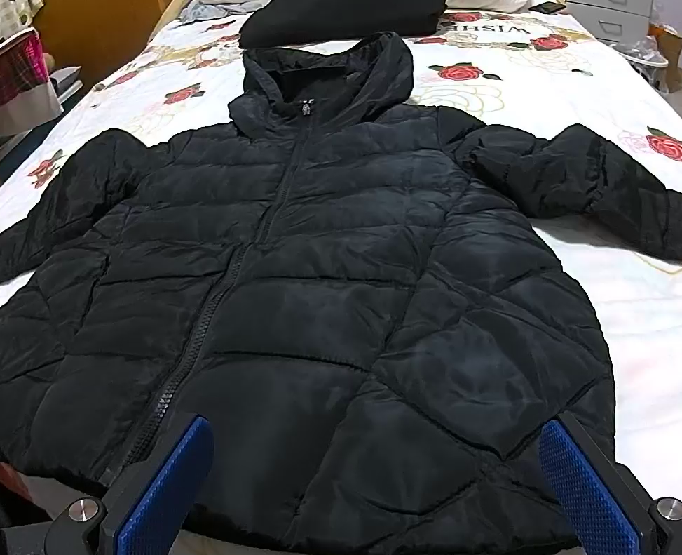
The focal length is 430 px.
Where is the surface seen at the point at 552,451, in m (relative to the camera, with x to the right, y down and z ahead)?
(0.057, 0.047, 0.100)

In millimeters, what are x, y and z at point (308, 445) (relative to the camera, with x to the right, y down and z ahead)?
(-16, 78, 189)

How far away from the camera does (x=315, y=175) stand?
46.1 centimetres

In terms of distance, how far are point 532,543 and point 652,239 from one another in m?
0.317

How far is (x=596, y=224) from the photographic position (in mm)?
374

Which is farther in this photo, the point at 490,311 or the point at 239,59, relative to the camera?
the point at 239,59

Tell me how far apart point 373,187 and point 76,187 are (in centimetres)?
37.4

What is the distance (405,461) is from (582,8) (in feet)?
5.567

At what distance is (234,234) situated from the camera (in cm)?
38.2

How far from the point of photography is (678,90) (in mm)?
1507

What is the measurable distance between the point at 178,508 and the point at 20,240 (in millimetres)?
590

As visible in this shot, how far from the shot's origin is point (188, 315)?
0.282 meters

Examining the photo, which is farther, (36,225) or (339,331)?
(36,225)

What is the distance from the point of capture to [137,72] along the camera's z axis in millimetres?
1104

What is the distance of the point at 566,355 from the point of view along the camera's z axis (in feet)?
0.669

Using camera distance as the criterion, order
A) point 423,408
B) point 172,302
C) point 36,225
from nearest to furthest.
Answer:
point 423,408 → point 172,302 → point 36,225

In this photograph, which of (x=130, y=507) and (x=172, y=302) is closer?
(x=130, y=507)

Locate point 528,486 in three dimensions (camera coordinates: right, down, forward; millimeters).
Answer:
(80, 90, 157)

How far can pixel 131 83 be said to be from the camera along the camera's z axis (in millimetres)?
1026

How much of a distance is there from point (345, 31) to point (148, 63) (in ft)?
2.174

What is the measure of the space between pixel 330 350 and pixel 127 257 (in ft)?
0.784

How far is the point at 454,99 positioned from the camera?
64.6 cm

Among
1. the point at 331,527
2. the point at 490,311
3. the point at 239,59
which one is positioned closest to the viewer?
the point at 331,527
